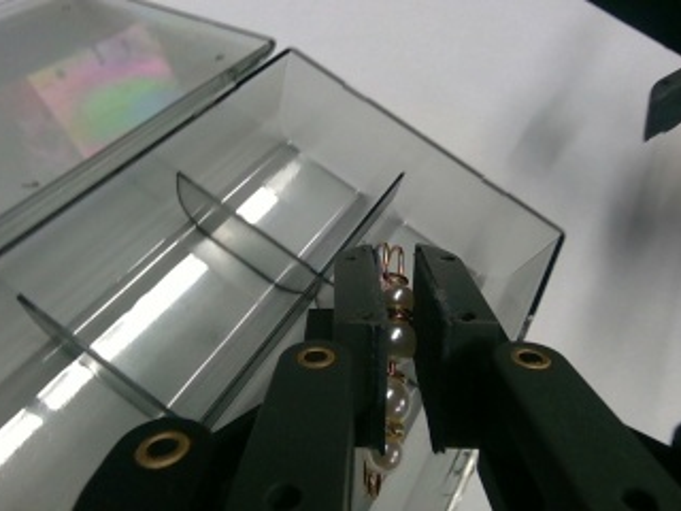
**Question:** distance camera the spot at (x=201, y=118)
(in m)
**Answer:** approximately 0.152 m

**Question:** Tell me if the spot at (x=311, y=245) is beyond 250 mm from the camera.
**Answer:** nope

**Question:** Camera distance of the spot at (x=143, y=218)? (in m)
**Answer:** approximately 0.173 m

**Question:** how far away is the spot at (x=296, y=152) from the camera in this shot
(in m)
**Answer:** approximately 0.206 m

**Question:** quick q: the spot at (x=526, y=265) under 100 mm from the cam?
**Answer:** nope

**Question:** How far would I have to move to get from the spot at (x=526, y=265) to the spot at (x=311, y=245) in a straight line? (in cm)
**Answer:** approximately 8.4 cm

